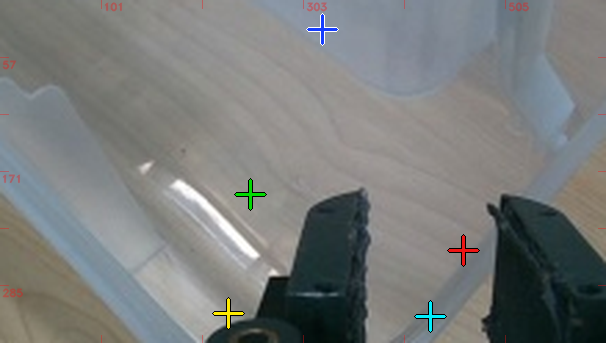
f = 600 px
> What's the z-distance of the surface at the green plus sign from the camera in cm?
22.9
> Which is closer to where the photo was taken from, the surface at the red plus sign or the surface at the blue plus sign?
surface at the red plus sign
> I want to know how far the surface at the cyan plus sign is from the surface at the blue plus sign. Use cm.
13.8
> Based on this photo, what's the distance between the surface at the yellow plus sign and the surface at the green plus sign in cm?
4.6
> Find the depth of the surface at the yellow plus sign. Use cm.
20.7
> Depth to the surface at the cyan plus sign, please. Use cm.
19.8
